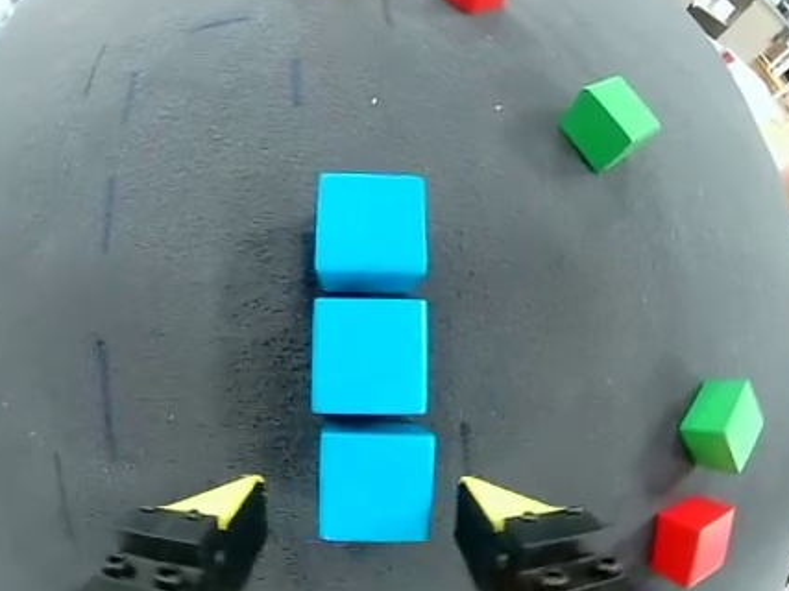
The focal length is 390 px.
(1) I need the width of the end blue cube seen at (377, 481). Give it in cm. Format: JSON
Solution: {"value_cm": 3.0}
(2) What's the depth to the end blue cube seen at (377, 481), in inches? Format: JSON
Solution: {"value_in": 3.7}
